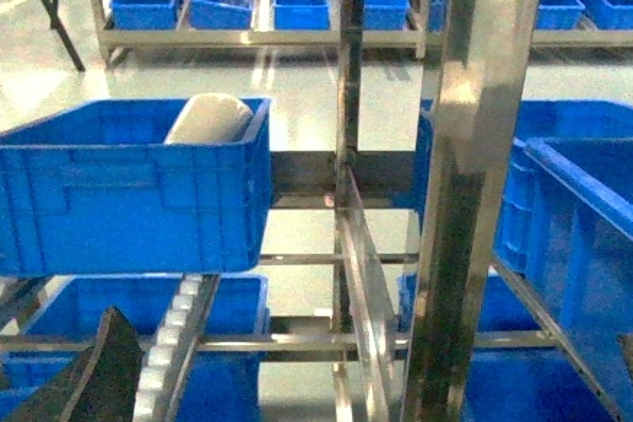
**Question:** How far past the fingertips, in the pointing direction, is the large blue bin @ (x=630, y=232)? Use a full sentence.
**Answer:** The approach-axis offset between the TCP and the large blue bin @ (x=630, y=232) is 11.2 in.

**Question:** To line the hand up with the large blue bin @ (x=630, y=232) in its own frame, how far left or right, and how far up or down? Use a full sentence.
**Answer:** The alignment correction needed for the large blue bin @ (x=630, y=232) in the end effector's frame is 8.2 in to the right and 6.4 in down.

